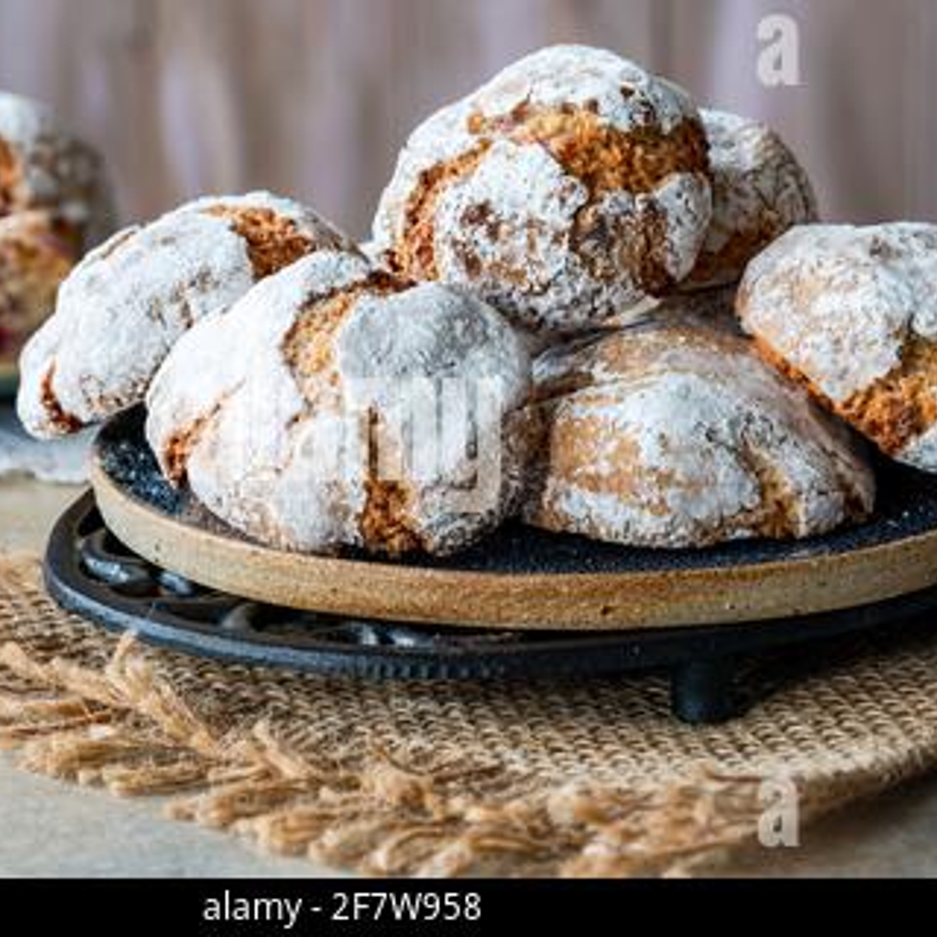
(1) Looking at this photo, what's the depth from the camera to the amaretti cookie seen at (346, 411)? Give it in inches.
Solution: 18.4 in
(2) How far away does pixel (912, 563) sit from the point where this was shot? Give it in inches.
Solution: 18.4 in
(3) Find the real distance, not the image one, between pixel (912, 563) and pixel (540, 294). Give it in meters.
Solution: 0.069 m
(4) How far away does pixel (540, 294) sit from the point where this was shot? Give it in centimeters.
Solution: 49.1 cm
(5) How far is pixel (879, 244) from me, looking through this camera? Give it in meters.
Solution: 0.490 m
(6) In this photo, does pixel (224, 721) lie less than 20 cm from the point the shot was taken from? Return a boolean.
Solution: false
